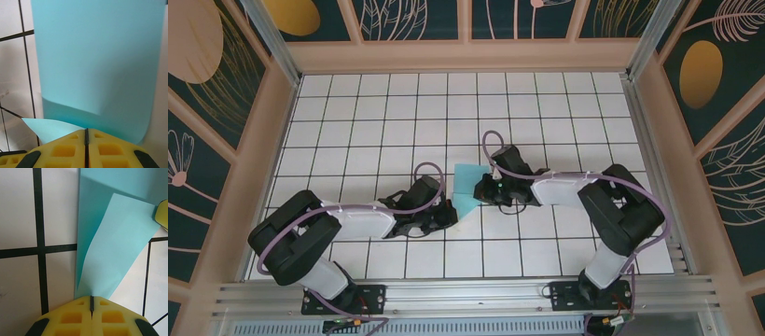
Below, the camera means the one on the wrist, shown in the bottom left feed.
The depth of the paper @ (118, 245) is 9.7 cm.
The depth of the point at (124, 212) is 9.5 cm.
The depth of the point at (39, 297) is 7.5 cm.
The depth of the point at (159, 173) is 11.8 cm.
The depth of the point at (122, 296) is 11.5 cm.
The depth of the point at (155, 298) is 15.0 cm.
